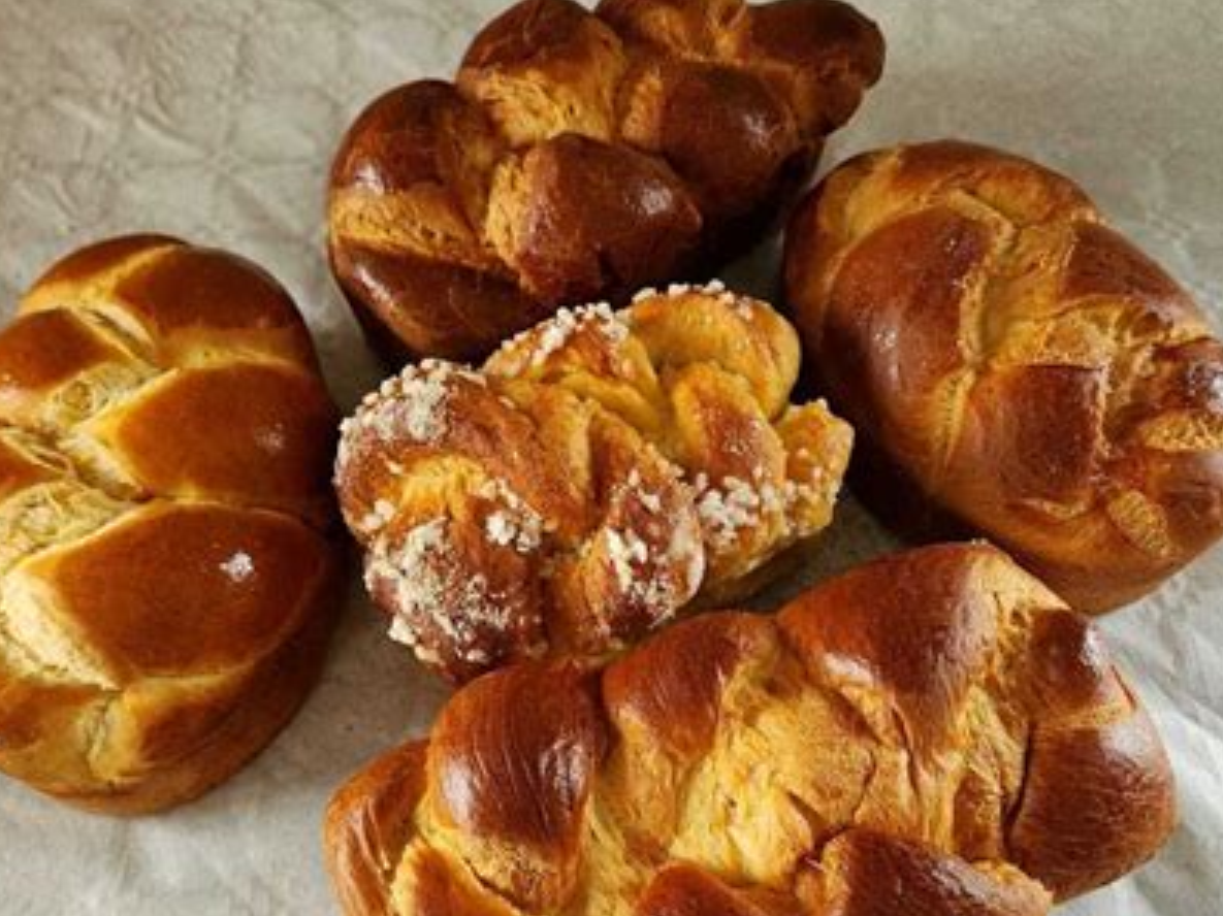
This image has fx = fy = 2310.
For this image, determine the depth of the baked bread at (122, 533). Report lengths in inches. 33.1 inches
